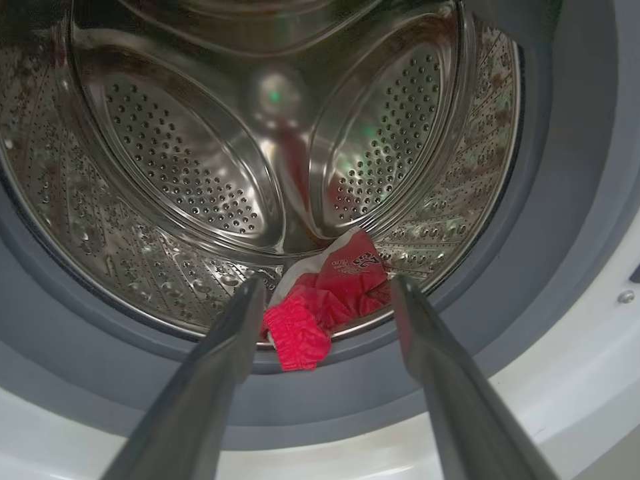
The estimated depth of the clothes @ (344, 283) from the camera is 41 cm.
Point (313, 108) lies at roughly 46 cm from the camera.
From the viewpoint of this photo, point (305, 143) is 48 cm away.
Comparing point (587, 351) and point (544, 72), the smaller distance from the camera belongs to point (544, 72).
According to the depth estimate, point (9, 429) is 18 cm from the camera.
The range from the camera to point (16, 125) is 33 cm.
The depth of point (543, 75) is 15 cm.
